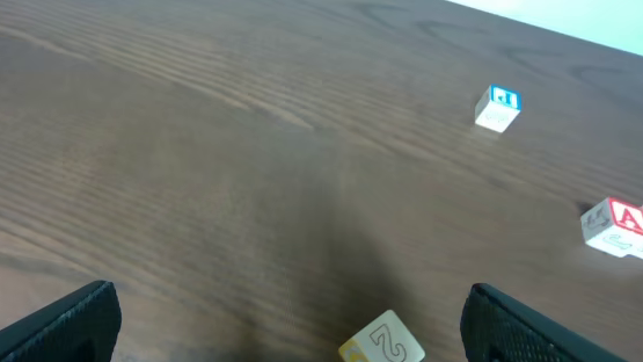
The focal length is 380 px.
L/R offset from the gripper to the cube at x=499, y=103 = 0.20 m to the right
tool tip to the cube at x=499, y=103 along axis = 0.28 m
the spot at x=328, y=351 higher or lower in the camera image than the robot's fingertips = lower
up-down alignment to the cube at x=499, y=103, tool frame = 0.03 m down
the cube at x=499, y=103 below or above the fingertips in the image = above
